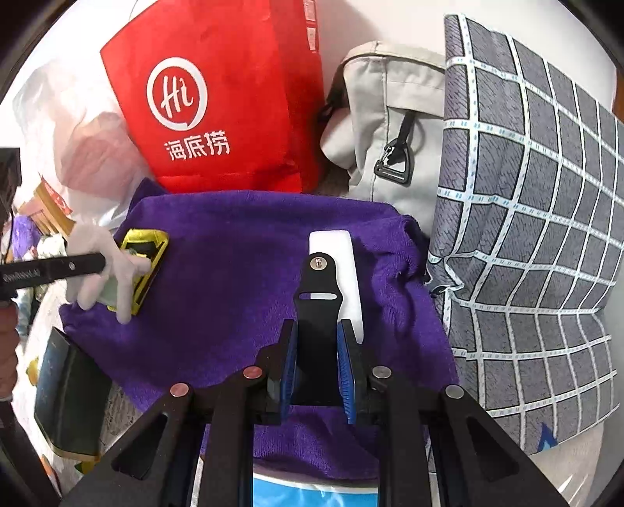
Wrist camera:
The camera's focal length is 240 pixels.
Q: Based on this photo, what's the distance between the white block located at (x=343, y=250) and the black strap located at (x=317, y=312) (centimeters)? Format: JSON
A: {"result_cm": 5.4}
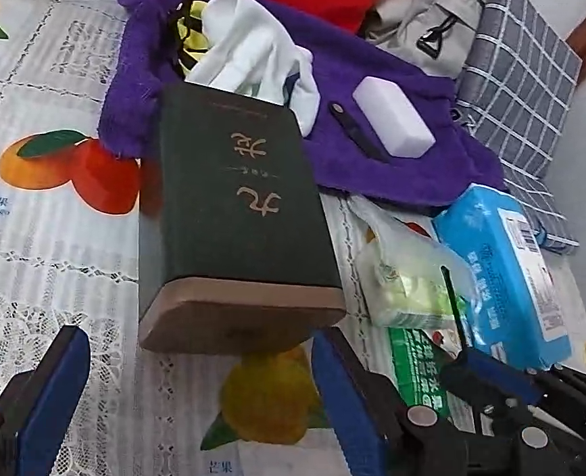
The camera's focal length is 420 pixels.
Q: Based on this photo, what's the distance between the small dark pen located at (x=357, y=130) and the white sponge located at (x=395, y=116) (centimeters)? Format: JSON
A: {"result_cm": 3.8}
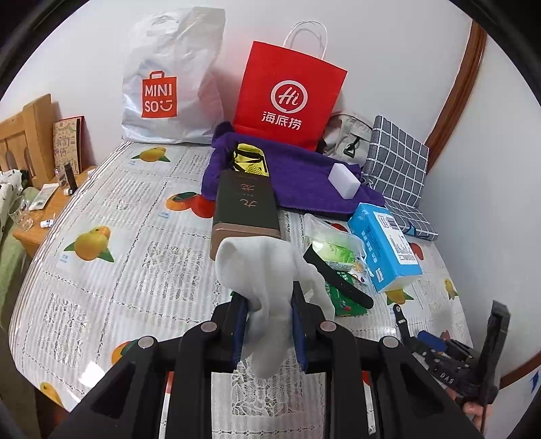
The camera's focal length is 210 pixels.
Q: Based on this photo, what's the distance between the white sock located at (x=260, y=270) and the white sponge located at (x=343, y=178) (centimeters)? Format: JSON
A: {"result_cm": 40.4}
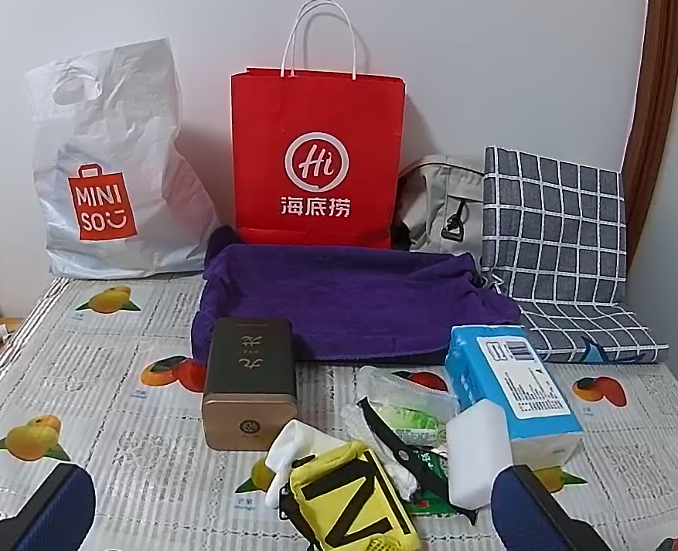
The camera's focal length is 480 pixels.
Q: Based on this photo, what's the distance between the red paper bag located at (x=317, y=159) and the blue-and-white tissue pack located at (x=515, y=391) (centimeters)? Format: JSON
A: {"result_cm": 39.2}
